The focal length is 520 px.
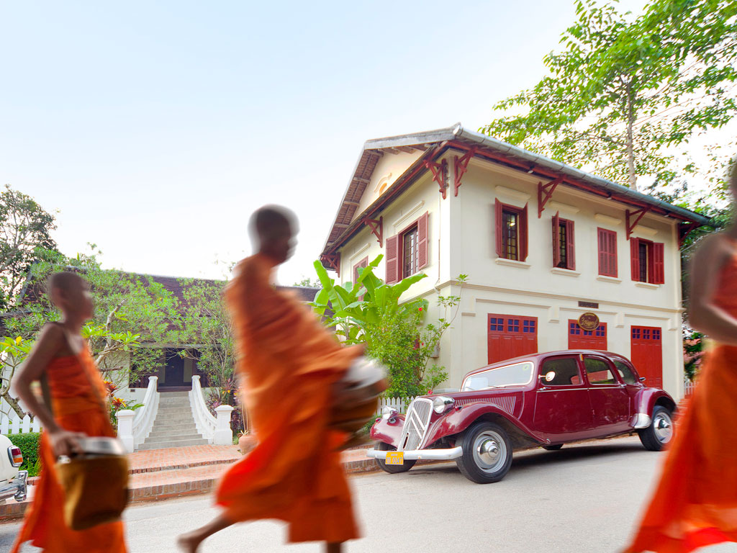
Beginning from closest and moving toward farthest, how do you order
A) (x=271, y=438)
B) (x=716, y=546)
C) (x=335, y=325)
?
(x=271, y=438), (x=716, y=546), (x=335, y=325)

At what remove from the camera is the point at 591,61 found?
1997 cm

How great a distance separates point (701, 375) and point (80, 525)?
9.92ft

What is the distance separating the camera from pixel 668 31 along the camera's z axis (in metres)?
18.1

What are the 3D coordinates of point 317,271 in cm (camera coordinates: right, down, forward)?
(-132, -14, 1353)

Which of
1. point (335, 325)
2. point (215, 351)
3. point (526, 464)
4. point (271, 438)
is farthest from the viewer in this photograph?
point (215, 351)

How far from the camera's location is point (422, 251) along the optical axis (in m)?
14.2

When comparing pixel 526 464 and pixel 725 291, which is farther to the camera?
pixel 526 464

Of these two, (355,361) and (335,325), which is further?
(335,325)

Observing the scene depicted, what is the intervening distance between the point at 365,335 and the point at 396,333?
2.49 ft

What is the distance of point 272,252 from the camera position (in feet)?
8.93

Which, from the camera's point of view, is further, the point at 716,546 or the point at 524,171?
the point at 524,171

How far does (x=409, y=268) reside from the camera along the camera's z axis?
15.6 m

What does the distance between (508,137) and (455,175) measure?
10.5m

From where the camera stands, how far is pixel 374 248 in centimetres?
1811

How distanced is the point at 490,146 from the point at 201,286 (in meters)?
10.7

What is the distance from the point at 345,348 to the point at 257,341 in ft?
1.45

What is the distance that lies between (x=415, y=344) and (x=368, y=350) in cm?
148

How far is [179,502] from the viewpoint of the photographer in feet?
21.7

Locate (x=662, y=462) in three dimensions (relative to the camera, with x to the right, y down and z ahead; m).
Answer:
(1.45, 0.92, 2.56)

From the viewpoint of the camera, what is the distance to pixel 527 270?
1420cm

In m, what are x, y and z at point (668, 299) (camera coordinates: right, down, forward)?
(10.08, 0.76, 17.44)

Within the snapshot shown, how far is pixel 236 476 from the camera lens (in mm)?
2363
